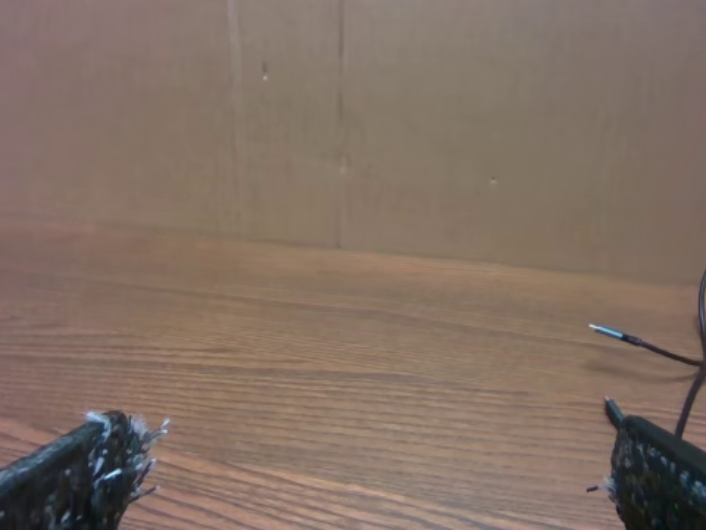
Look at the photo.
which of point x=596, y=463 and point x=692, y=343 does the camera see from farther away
point x=692, y=343
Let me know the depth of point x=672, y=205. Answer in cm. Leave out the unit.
53.9
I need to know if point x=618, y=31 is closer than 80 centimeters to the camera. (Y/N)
Y
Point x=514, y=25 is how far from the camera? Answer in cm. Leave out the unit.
51.1
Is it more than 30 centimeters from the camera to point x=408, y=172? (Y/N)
Y
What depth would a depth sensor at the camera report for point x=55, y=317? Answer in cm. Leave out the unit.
50.3
